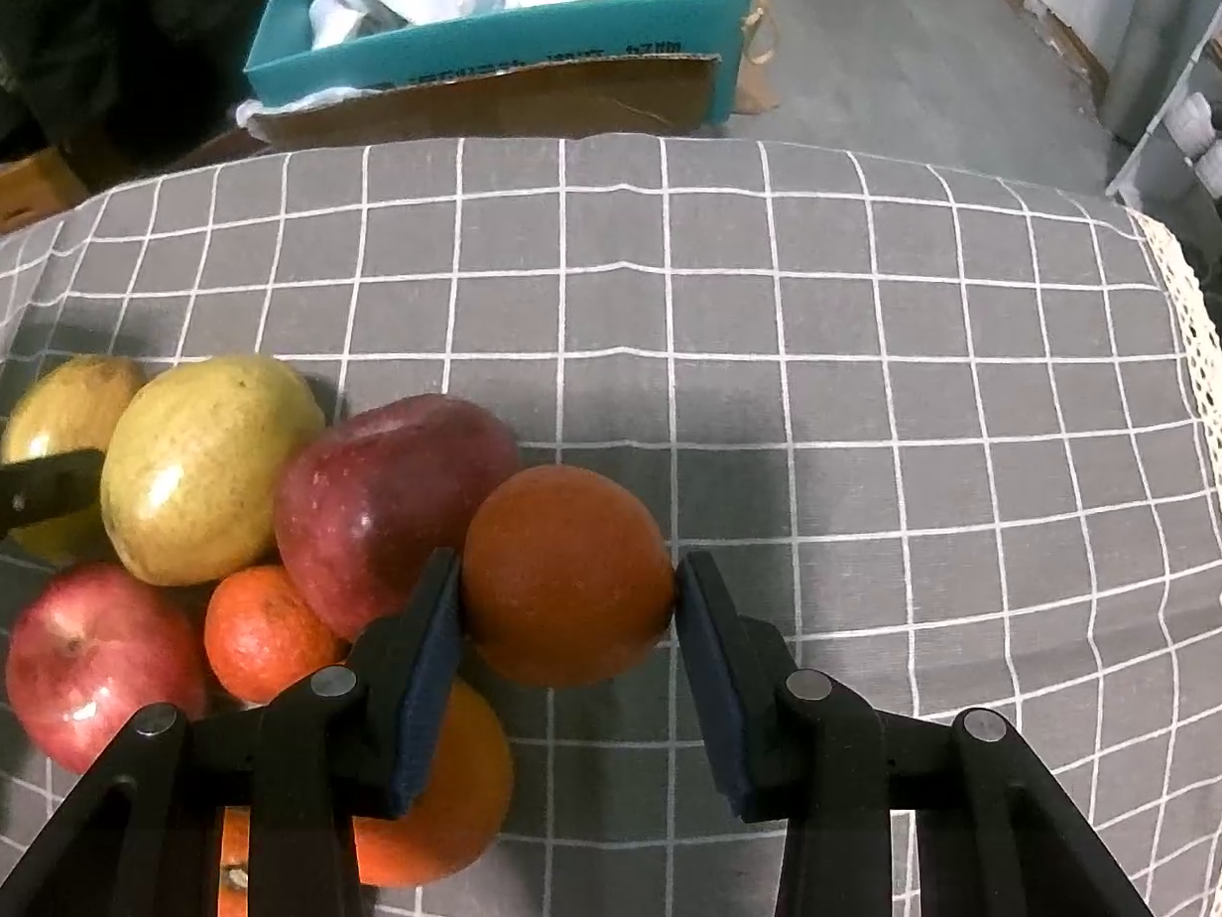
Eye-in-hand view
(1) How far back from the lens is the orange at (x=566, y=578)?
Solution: 0.100 meters
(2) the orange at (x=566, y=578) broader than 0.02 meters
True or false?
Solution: True
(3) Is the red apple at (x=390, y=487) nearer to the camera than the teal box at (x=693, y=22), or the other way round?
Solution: The red apple
